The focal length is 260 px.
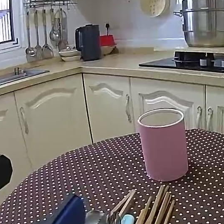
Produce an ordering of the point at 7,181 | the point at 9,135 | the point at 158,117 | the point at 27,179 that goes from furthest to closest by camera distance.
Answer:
the point at 9,135 → the point at 27,179 → the point at 158,117 → the point at 7,181

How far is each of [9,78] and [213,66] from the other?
1.159m

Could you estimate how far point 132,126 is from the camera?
51.22 inches

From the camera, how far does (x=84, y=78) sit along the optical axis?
151.3 cm

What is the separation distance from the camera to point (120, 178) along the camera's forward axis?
485 mm

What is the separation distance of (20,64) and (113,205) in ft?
5.465

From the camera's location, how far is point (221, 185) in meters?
0.401

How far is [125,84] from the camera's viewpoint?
1.258m

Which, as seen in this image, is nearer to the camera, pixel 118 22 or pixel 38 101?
pixel 38 101

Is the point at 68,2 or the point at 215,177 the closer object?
the point at 215,177

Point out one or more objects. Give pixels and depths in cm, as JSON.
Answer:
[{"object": "steel pot", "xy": [212, 22], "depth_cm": 104.3}, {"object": "pink cup", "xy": [164, 144], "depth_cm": 42.4}]

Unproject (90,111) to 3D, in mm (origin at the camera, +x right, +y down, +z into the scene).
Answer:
(-132, -2, 1571)

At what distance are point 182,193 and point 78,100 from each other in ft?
3.912

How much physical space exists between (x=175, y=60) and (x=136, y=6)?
776mm

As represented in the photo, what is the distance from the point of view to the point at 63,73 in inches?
57.14

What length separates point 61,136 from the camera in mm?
1491

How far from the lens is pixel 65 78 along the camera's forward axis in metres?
1.460

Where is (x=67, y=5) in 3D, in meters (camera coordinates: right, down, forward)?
(-0.404, -0.843, 1.967)
